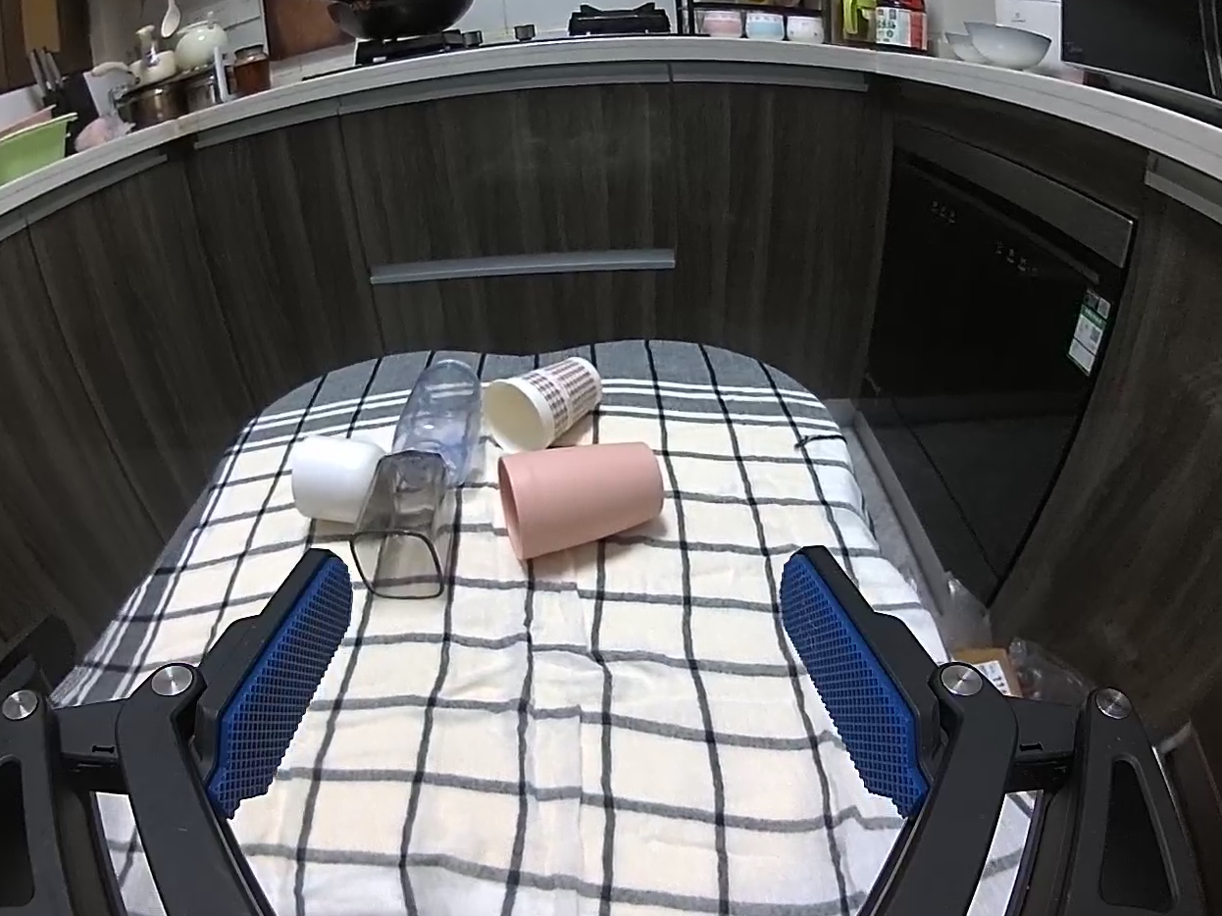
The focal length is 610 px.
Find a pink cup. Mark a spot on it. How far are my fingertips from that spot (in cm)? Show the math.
Where the fingertips would meet: at (571, 559), depth ~ 12.9 cm
Pink cup: at (564, 497), depth ~ 39.4 cm
Ahead = object depth - fingertip depth = 39.4 - 12.9 = 26.5 cm
Right of the fingertips ~ -0.2 cm
Down from the fingertips ~ 3.2 cm
Total distance = sqrt(ahead**2 + right**2 + down**2) = sqrt(26.5**2 + (-0.2)**2 + 3.2**2) = 26.7 cm
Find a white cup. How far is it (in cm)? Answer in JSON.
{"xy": [532, 409], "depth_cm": 48.9}
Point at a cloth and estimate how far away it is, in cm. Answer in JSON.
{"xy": [585, 768], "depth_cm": 28.1}
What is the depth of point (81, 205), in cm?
73.9
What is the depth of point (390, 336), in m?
1.211
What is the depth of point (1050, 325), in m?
0.529
